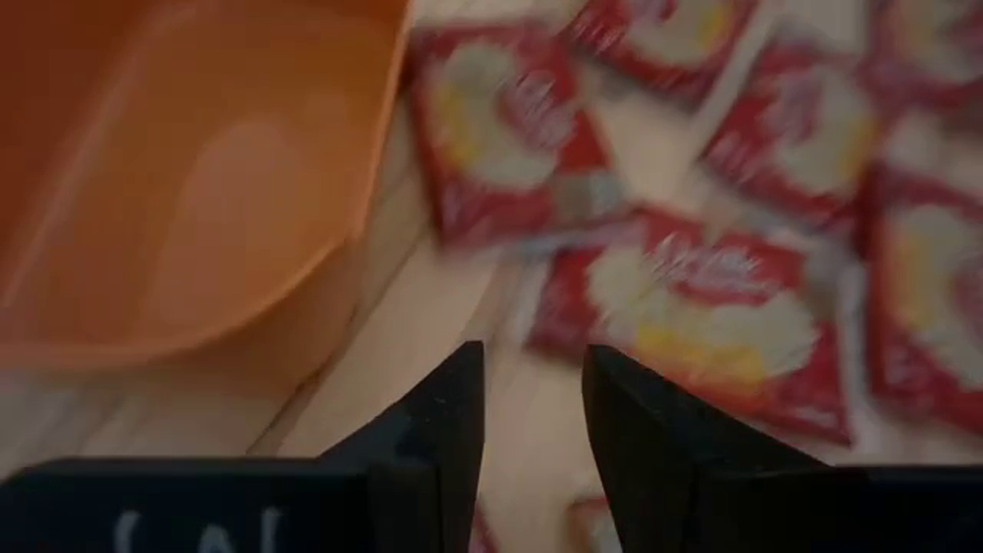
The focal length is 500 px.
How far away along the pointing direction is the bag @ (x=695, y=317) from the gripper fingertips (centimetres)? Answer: 13.7 centimetres.
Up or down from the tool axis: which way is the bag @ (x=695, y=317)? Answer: Down.
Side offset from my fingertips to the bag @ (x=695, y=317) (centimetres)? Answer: Right 9.2 centimetres.
